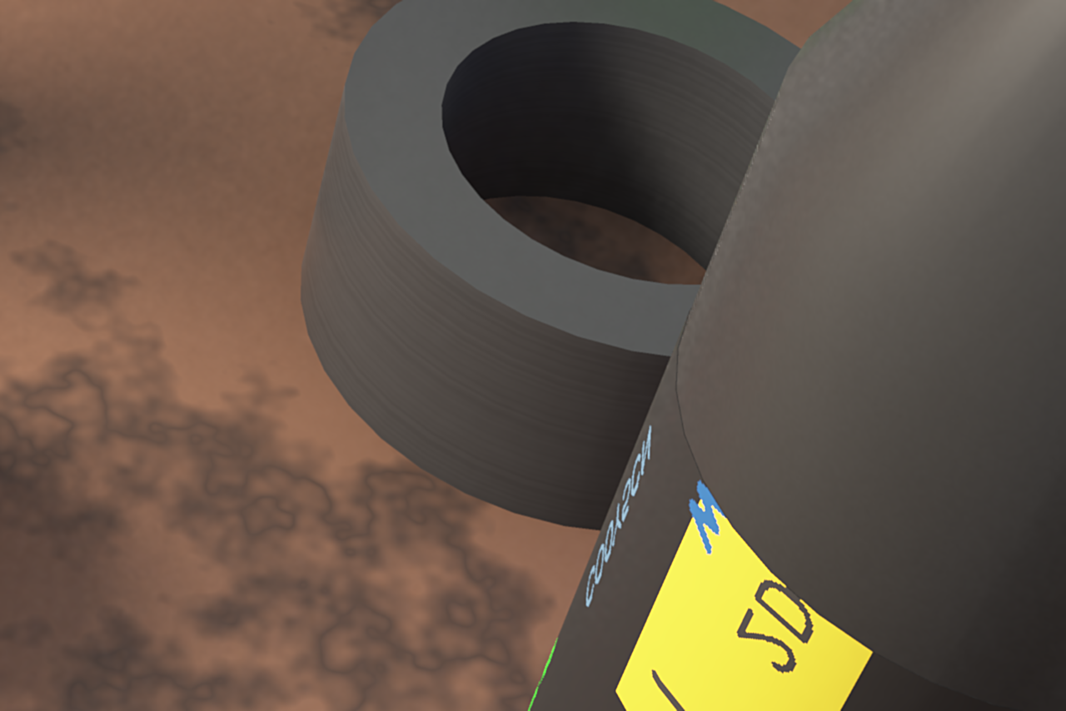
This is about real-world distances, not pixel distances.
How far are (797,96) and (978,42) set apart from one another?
0.085 feet

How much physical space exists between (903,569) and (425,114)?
232mm

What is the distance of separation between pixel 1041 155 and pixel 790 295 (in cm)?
3.1

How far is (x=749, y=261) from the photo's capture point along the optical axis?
0.240 meters

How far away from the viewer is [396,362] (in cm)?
43.9

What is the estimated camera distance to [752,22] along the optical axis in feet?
1.621

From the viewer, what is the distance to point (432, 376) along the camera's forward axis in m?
0.434

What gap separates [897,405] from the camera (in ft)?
0.730

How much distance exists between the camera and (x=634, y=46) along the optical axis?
48.5 cm

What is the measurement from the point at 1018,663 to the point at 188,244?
274 mm

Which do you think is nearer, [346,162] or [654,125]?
[346,162]

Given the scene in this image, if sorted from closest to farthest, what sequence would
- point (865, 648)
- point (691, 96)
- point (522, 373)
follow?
point (865, 648) → point (522, 373) → point (691, 96)

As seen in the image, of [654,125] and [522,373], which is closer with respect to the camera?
[522,373]

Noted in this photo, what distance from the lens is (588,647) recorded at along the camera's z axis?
283mm

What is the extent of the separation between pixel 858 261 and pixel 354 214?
8.85 inches

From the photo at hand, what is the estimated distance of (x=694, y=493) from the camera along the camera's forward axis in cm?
25.3

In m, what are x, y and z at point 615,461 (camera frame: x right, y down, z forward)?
(0.015, 0.020, 0.435)

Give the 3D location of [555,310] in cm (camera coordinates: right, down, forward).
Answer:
(0.4, -0.8, 41.7)

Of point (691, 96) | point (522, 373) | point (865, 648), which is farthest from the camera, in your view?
point (691, 96)

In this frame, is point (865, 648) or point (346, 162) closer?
point (865, 648)

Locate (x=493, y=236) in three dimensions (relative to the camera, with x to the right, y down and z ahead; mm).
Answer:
(-7, -22, 427)

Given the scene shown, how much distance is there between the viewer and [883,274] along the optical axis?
22.0 cm

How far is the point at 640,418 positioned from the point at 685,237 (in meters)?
0.092
